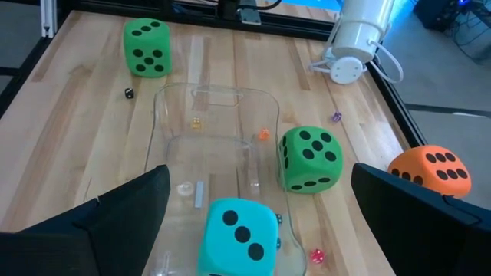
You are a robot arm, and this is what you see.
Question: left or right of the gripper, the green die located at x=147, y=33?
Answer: left

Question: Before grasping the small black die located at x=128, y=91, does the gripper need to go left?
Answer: yep

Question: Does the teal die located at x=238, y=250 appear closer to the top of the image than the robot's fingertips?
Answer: nope

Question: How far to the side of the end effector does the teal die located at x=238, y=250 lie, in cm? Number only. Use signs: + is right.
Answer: -1.6

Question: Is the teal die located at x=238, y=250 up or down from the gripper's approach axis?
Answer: down

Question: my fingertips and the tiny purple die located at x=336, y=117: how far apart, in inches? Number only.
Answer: 17.2

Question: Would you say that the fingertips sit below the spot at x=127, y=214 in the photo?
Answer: nope

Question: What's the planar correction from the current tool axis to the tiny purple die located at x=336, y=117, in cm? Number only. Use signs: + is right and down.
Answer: (17.6, 8.4)

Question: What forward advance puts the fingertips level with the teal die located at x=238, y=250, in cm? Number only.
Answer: 10.0

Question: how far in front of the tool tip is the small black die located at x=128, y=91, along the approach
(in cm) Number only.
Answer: 34.4

